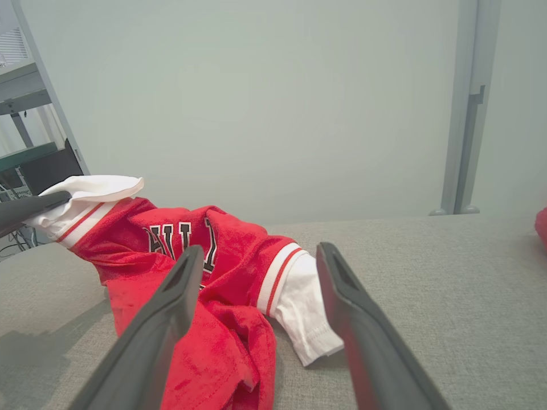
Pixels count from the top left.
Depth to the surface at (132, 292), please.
Around 26.0 centimeters.
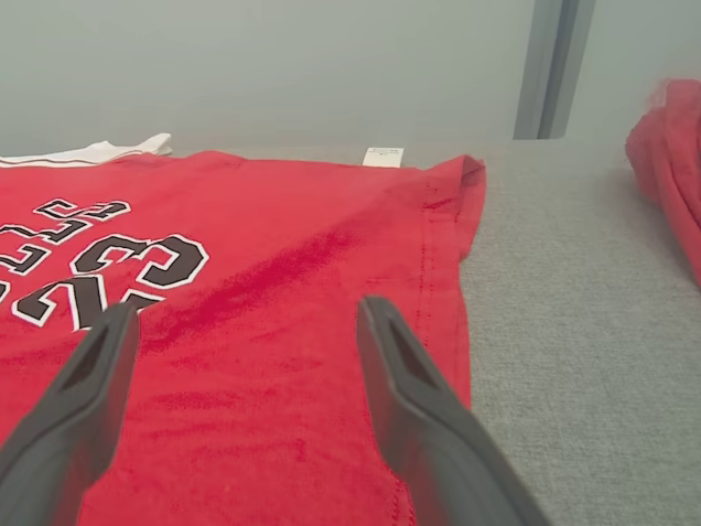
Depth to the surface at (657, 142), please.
Around 32.6 centimeters.
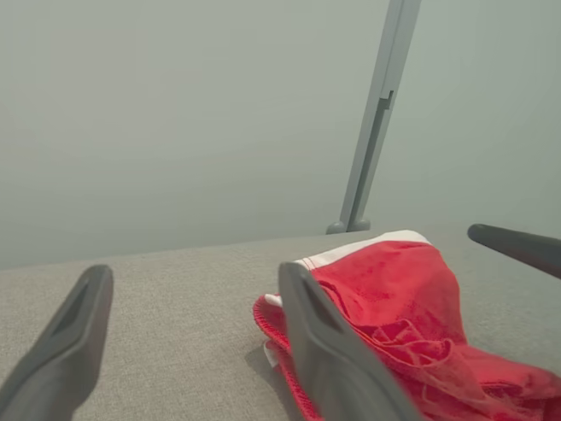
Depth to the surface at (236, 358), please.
Around 27.5 centimeters.
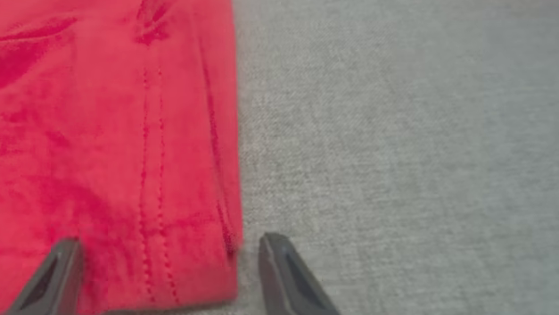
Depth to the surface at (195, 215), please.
Around 10.1 centimeters.
